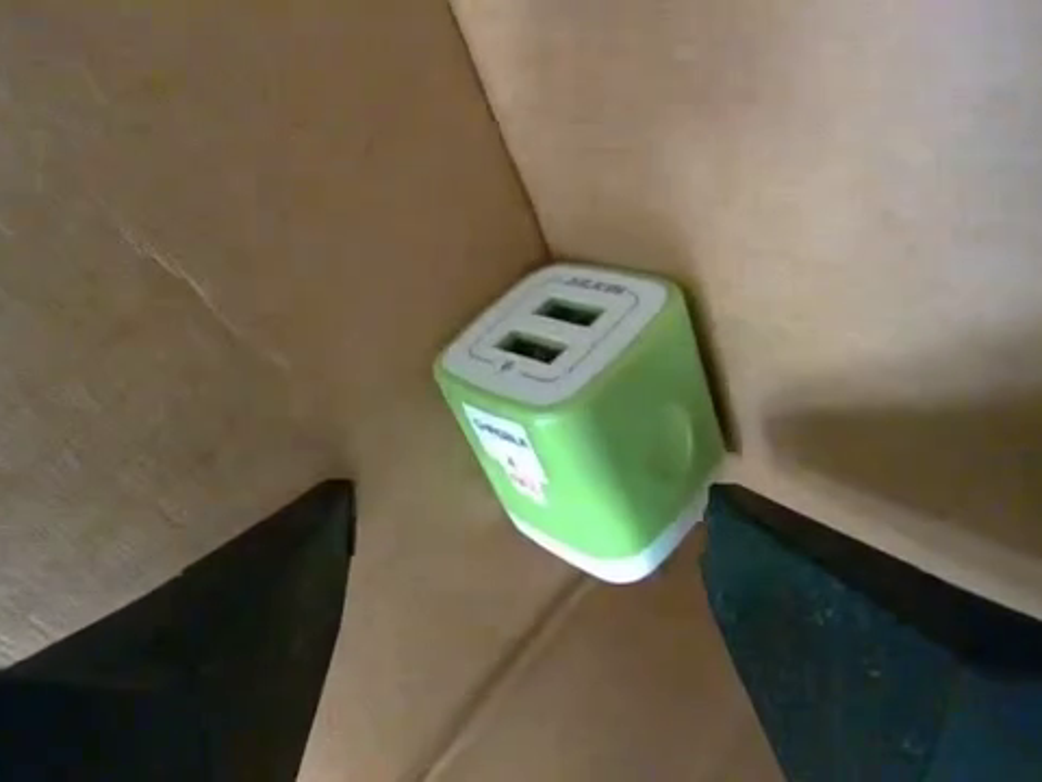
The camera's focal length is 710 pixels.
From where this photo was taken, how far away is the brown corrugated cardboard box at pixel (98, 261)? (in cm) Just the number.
8
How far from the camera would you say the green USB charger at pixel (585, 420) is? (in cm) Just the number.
9
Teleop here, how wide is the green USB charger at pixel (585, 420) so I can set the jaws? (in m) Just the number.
0.04
